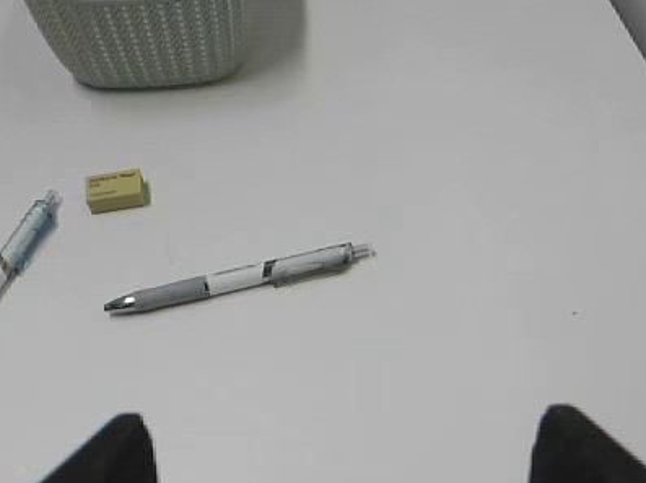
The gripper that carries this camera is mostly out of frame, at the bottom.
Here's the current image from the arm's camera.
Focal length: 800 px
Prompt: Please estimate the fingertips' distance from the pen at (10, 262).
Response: 36.6 centimeters

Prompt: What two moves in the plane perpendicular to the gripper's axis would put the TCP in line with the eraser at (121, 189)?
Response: left: 12.4 centimeters, then down: 5.7 centimeters

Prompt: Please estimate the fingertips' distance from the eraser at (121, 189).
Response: 37.9 centimeters

